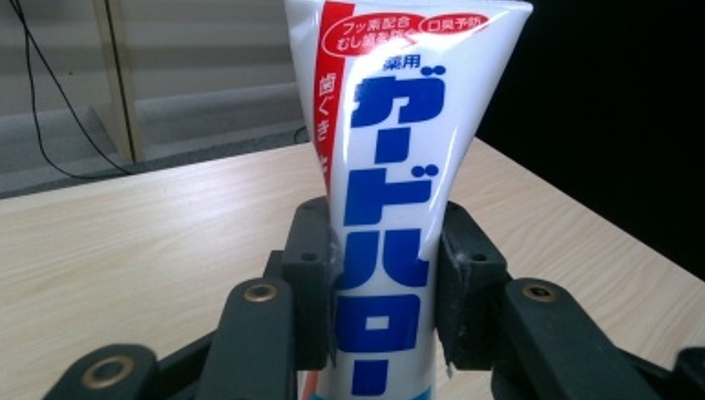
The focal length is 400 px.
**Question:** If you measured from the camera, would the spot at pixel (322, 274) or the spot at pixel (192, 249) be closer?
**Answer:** the spot at pixel (322, 274)

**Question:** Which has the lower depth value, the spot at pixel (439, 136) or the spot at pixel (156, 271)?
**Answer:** the spot at pixel (439, 136)

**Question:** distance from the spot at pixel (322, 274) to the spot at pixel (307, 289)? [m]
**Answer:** about 0.004 m

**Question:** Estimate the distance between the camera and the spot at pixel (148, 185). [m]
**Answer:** about 0.364 m

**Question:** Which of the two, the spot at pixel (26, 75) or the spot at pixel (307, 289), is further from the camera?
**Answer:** the spot at pixel (26, 75)

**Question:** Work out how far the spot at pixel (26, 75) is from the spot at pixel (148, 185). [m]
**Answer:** about 1.077 m

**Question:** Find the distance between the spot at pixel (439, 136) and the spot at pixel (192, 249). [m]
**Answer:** about 0.278 m

